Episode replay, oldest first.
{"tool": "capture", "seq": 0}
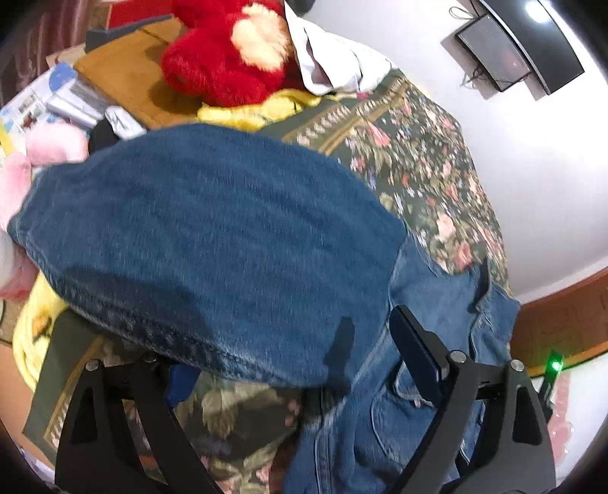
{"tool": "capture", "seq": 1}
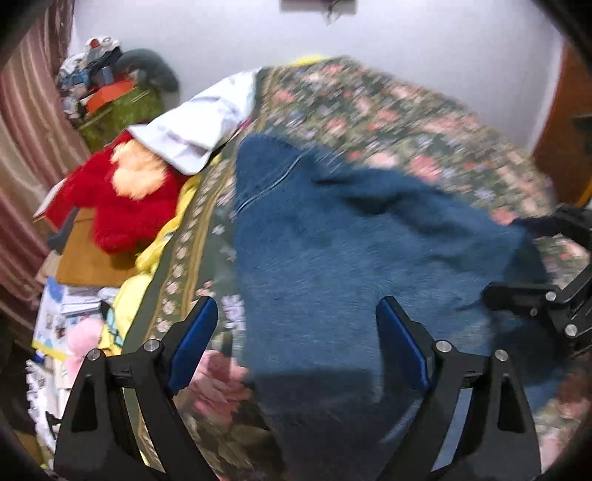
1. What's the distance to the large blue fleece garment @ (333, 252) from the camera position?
Roughly 13.8 cm from the viewpoint.
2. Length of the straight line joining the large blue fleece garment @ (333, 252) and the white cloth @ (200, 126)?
It comes to 41.0 cm.
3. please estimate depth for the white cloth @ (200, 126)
I'd say 39.3 cm.
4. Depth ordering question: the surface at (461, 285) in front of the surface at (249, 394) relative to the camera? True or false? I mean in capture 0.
false
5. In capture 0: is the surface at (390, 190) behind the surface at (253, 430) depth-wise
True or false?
true
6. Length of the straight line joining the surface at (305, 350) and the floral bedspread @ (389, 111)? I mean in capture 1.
Straight line: 57.9 cm.
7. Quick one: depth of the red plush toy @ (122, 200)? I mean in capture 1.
Close to 28.3 cm.
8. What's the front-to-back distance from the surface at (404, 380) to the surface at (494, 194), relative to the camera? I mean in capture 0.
About 103.2 cm.
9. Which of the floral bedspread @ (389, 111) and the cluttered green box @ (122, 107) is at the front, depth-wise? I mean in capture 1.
I'd say the floral bedspread.
